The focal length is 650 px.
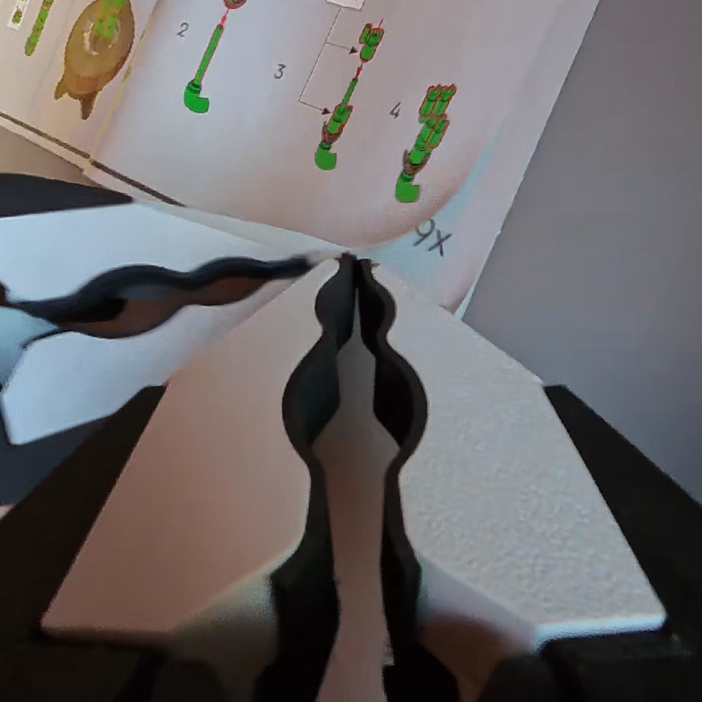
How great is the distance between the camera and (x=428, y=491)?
0.261 feet

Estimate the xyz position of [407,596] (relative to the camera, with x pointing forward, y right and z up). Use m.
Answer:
(0.076, 0.007, -0.028)

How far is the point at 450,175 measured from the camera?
194 millimetres

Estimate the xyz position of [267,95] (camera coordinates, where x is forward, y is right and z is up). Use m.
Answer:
(0.246, -0.032, 0.098)

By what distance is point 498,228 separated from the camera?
18.3 cm

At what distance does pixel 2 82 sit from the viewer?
38.2 centimetres

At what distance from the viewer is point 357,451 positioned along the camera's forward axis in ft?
0.66

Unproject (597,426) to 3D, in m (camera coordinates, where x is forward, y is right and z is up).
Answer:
(0.088, 0.034, -0.010)

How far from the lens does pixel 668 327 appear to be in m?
0.15

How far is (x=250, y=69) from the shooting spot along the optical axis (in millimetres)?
252

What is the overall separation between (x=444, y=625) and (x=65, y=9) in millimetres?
389

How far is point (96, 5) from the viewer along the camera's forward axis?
32.7cm

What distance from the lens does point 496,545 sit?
2.87 inches
